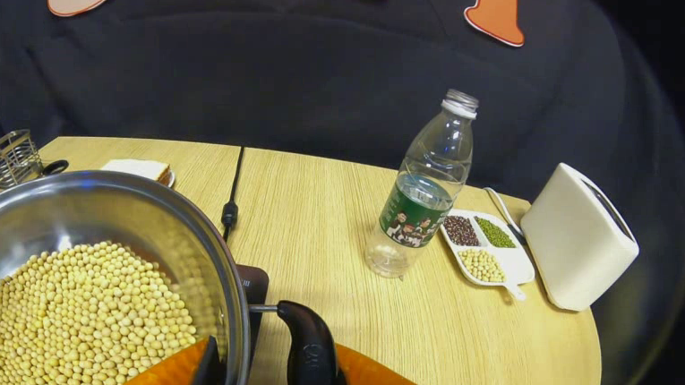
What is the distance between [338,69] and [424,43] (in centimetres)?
17.2

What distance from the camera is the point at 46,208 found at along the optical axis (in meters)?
0.132

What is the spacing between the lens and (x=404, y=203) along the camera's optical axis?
239 mm

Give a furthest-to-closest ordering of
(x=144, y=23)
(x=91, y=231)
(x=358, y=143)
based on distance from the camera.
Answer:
(x=358, y=143), (x=144, y=23), (x=91, y=231)

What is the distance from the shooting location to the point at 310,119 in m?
0.509

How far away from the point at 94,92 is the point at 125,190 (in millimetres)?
460

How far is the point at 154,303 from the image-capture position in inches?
5.58

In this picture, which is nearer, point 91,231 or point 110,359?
point 110,359

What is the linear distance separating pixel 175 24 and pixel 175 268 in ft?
1.501

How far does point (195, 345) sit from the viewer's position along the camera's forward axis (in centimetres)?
10.2

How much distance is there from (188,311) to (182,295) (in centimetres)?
1.3

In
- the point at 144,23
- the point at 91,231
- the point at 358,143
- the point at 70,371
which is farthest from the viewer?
the point at 358,143

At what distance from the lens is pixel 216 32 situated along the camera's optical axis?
379 millimetres

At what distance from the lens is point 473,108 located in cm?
19.2

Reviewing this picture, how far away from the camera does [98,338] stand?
102mm

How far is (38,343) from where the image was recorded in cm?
7.4

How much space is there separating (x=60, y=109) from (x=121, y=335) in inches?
23.87

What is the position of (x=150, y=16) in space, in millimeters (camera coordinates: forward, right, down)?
(320, -284, -359)

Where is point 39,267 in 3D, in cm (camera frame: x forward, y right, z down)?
(11.8, -22.4, 6.0)

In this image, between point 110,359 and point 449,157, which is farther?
point 449,157

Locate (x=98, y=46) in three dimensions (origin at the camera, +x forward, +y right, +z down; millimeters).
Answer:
(315, -404, -331)

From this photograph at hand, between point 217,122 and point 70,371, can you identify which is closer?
point 70,371

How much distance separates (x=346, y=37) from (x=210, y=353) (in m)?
0.510
